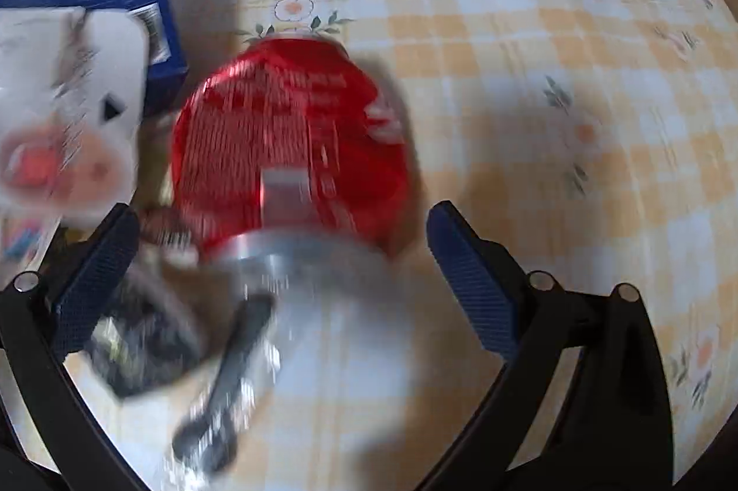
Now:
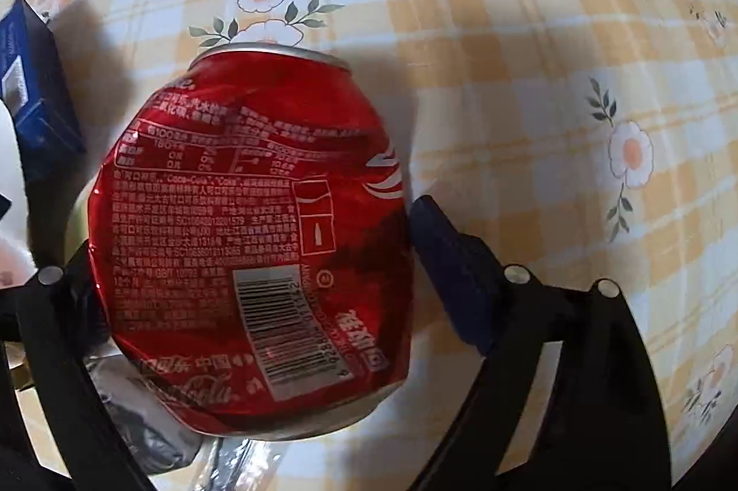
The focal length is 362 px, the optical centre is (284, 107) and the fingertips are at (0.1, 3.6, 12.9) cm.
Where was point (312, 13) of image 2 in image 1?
[331, 24]
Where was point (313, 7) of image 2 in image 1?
[332, 20]
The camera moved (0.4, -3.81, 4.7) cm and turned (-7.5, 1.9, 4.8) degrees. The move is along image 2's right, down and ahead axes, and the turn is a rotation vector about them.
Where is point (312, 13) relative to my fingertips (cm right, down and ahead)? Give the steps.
In image 1: (331, 24)
Lens distortion: small
With the camera's turn undone = (331, 24) rotated by (7.5, -1.9, -4.8) degrees = (311, -31)
Shift in y = -31 - 13 = -44 px
Pixels from centre = -31 - 107 = -138 px
Depth = (focal length * move down - pixels from centre * move ahead) / shift = (362 * (-3.81) - (-138) * 4.7) / (-44) = (-1379.22 - (-648.6)) / (-44) = -730.62 / (-44) = 16.6 cm
Right of the camera = (x - centre x) * depth / focal length = (312 - 284) * 16.6 / 362 = 1.3 cm
Down from the camera = (y - centre y) * depth / focal length = (13 - 107) * 16.6 / 362 = -4.3 cm
Offset = (right, down, depth) - fingertips = (1.3, -4.3, 16.6) - (0.1, 3.6, 12.9) = (1.2, -7.9, 3.7) cm
Between the fingers? no
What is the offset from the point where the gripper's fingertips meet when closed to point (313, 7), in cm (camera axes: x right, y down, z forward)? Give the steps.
In image 1: (332, 20)
Lens distortion: small
With the camera's turn undone = (332, 20) rotated by (7.5, -1.9, -4.8) degrees = (312, -35)
Shift in y = -35 - 7 = -42 px
Pixels from centre = -35 - 107 = -142 px
Depth = (focal length * move down - pixels from centre * move ahead) / shift = (362 * (-3.81) - (-142) * 4.7) / (-42) = (-1379.22 - (-667.4)) / (-42) = -711.82 / (-42) = 16.9 cm
Right of the camera: about 1.4 cm
Down from the camera: about -4.9 cm
Offset = (right, down, depth) - fingertips = (1.4, -4.9, 16.9) - (0.1, 3.6, 12.9) = (1.3, -8.5, 4.0) cm
Between the fingers? no
